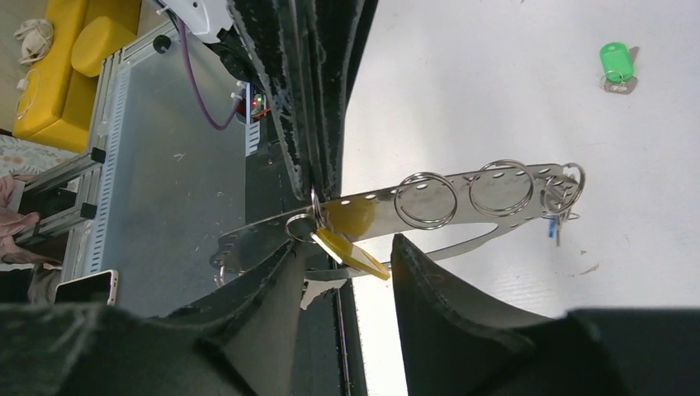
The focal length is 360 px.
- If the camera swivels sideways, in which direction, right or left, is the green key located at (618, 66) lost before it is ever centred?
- left
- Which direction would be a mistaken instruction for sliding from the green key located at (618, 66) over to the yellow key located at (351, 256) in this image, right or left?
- right
